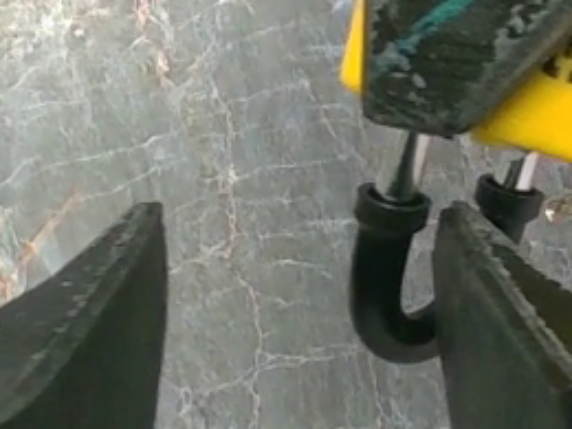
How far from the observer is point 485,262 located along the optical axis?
115 millimetres

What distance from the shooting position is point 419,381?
0.255m

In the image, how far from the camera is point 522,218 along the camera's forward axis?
0.478ft

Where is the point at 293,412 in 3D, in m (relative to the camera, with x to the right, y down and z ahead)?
(0.002, 0.050, 0.249)

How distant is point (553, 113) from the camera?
4.17 inches

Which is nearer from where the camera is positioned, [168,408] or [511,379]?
[511,379]

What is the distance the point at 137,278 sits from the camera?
12.1 cm

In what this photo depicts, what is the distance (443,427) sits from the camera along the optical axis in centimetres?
25.6

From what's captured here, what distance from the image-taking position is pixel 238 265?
249 mm

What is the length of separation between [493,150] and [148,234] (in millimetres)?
152

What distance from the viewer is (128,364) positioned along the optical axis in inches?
4.57

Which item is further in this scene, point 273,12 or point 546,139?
point 273,12

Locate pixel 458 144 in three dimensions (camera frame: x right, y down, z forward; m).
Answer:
(0.048, -0.020, 0.261)

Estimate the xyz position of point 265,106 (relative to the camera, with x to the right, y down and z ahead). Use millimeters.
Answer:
(-5, -29, 253)

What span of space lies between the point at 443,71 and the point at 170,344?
15.7cm

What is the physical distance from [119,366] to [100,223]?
0.137 meters

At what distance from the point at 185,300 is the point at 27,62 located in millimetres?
73

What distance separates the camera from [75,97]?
0.801 feet

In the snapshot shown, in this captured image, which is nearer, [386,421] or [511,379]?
[511,379]

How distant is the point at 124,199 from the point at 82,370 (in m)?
0.155
